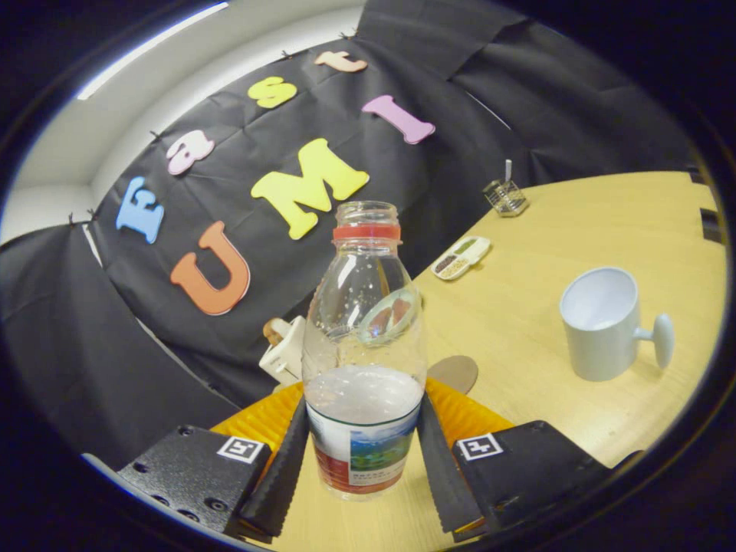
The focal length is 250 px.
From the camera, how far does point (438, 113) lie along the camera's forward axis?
79.5 cm

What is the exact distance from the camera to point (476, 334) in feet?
1.076

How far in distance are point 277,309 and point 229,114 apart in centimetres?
98.1

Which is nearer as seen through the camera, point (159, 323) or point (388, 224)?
point (388, 224)

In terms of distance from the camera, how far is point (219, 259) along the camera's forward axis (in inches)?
30.58

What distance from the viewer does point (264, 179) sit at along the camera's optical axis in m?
0.778

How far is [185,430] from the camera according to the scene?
5.5cm

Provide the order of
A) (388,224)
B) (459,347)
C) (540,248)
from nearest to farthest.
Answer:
(388,224)
(459,347)
(540,248)

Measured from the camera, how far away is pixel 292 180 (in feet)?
2.575

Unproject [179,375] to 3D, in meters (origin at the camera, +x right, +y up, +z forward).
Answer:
(-0.706, -0.420, 0.673)

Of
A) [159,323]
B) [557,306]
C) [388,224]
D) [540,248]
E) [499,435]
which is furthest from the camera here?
[159,323]

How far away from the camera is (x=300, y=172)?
78.5 centimetres

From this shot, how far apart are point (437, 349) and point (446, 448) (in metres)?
0.308

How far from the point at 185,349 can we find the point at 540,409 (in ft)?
3.606

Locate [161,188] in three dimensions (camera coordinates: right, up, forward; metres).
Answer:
(-0.870, 0.444, 0.729)

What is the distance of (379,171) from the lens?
795mm

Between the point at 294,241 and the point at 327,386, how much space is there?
760 millimetres

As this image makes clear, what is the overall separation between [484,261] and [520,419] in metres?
0.425

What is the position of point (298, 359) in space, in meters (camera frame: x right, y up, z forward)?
(-0.154, -0.213, 0.515)

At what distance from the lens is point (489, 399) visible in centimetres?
21.0

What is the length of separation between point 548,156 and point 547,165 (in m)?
0.059

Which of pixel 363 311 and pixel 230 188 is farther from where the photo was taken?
pixel 230 188
